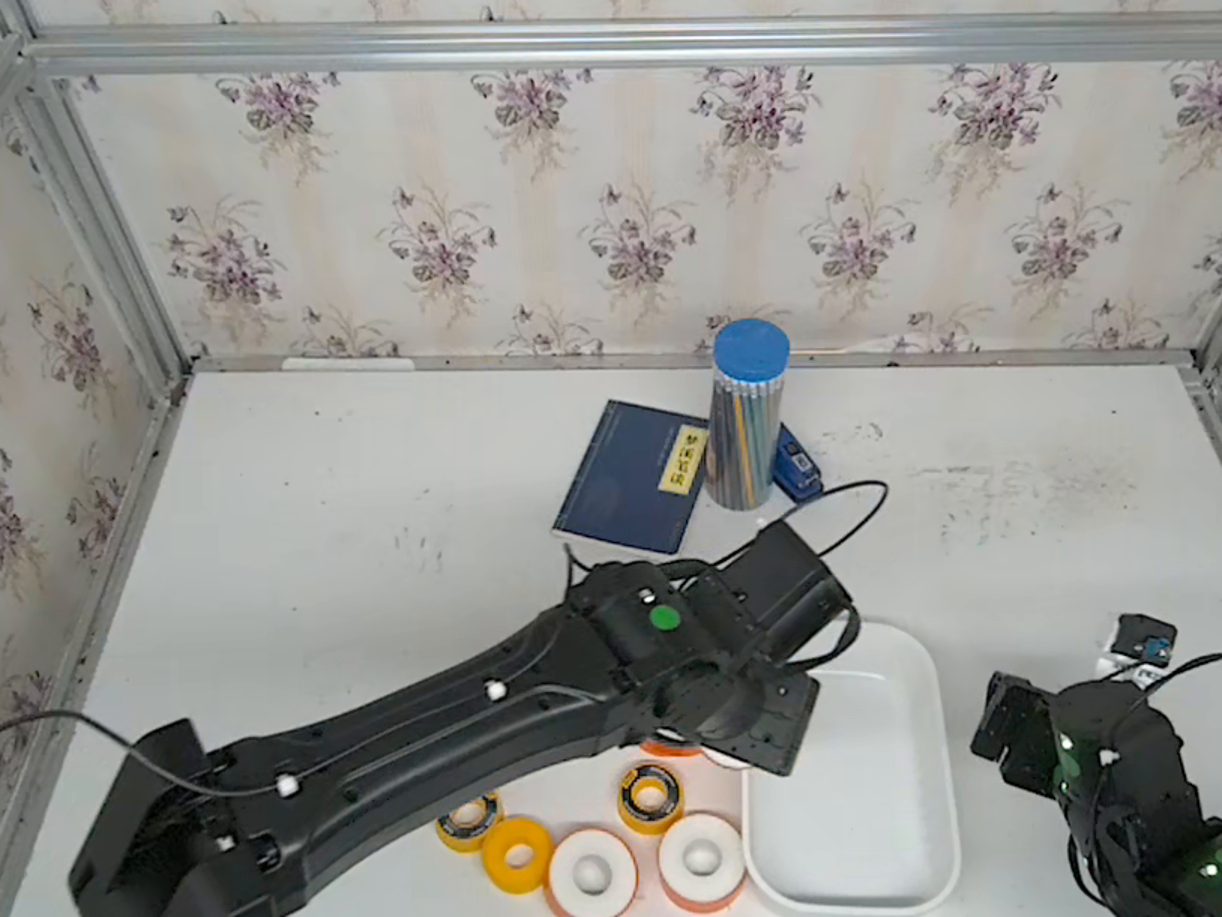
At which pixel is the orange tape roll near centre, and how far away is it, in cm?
(592, 874), 86.4 cm
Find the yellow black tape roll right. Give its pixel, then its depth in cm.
(650, 799), 90.4 cm
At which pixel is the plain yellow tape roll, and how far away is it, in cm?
(517, 853), 87.8 cm
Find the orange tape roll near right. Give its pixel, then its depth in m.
(700, 851), 0.875 m
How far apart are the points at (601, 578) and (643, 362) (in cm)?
72.2
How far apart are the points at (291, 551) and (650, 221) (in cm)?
49.4
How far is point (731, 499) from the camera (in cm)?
108.8
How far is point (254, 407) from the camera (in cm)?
119.5
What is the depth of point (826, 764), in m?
0.917
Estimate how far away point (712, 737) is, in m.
0.657
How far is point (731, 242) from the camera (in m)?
1.164
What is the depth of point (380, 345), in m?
1.261
